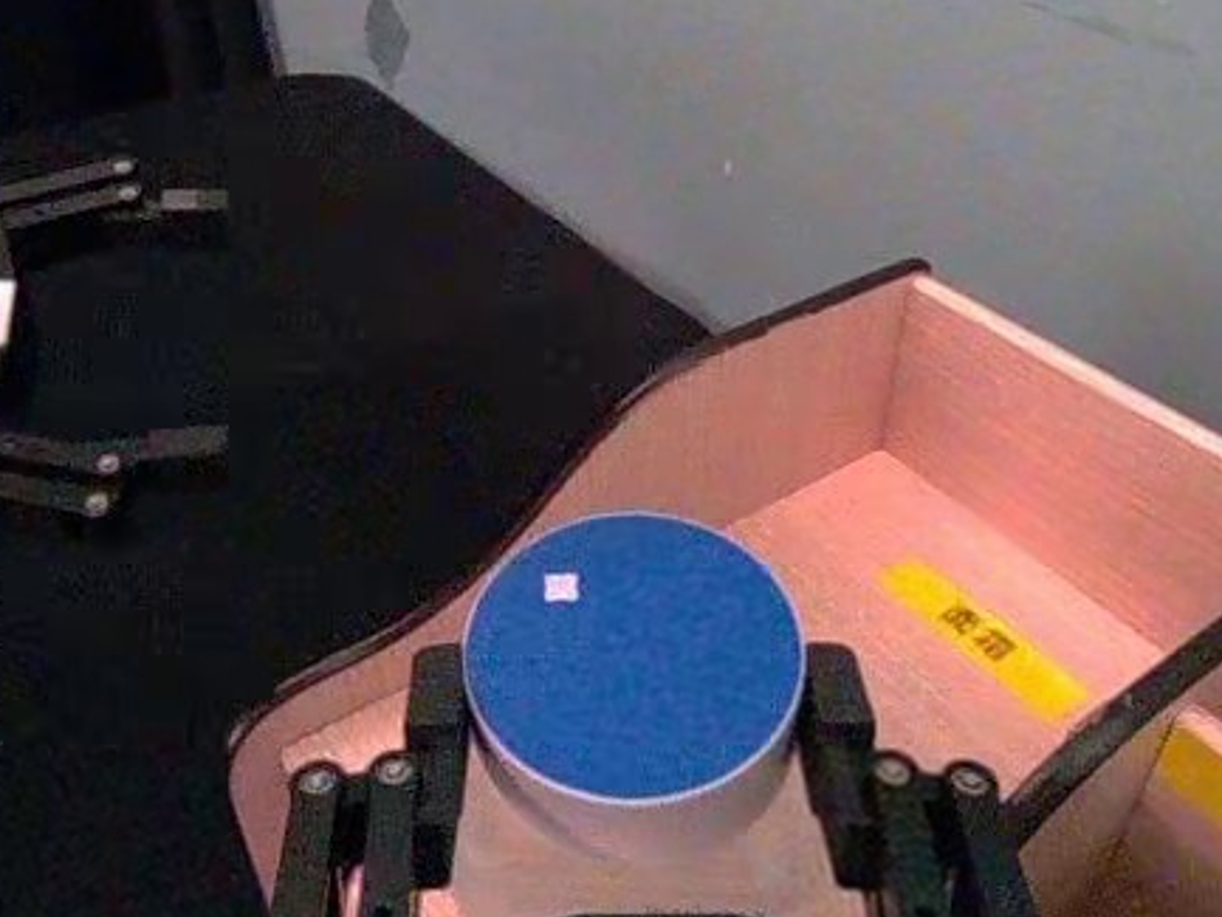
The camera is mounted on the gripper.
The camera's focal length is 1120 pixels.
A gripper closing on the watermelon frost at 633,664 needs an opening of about 4.4 centimeters.
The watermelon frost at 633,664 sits 14.8 centimeters from the camera.
